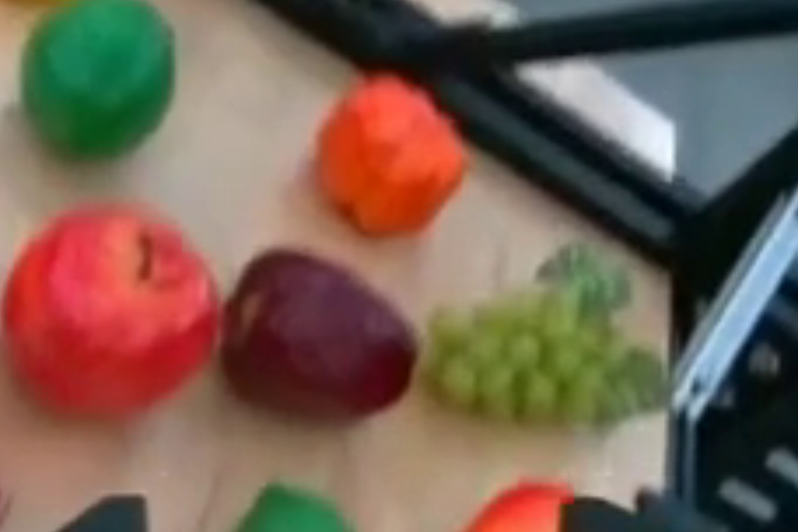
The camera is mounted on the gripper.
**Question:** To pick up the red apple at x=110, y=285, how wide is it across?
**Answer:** about 7.7 centimetres

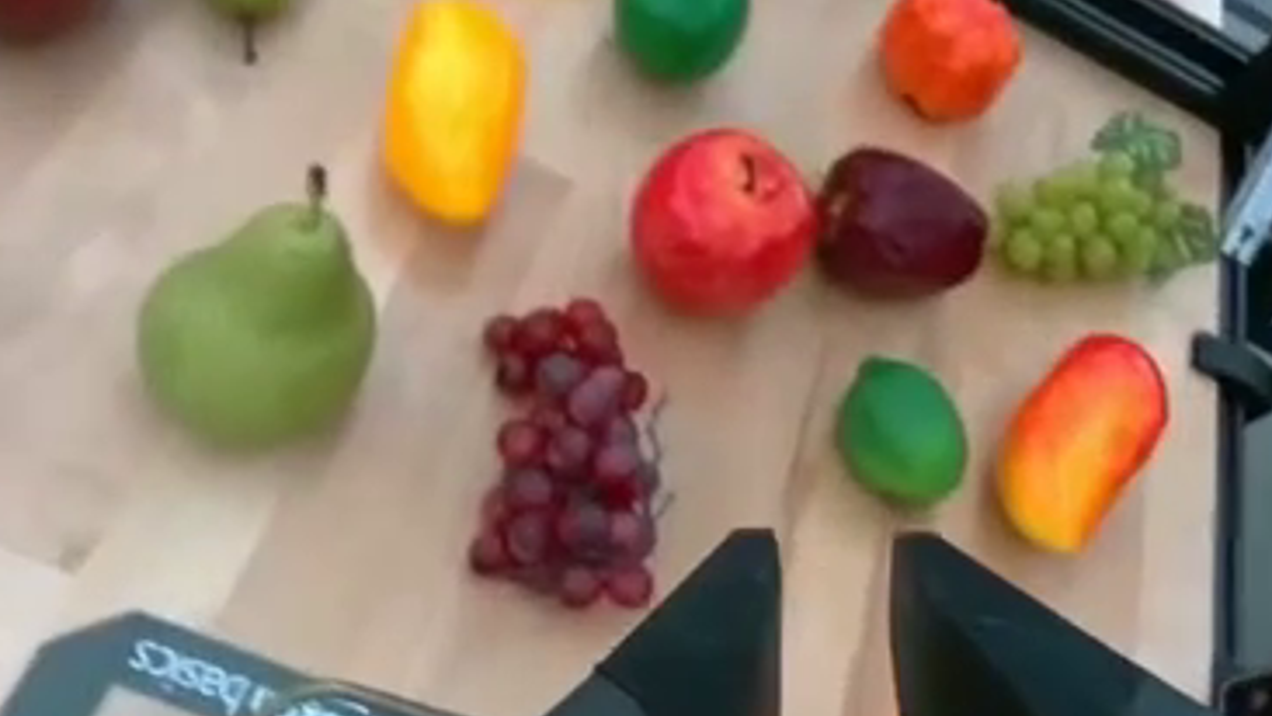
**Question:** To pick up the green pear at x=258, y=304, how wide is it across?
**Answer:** about 7.9 centimetres

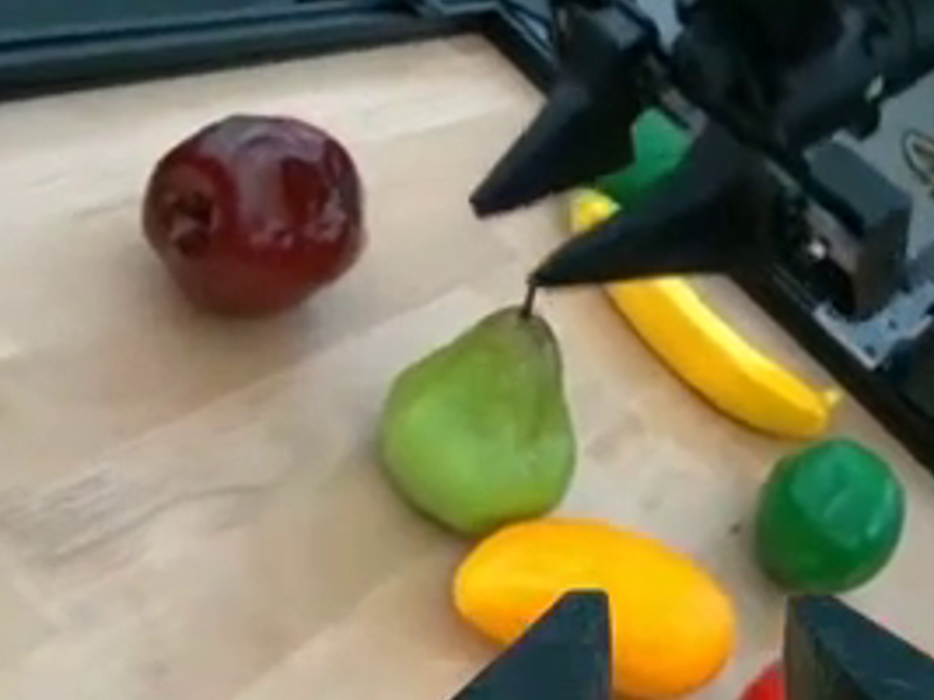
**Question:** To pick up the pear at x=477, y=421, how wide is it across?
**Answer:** about 7.0 centimetres

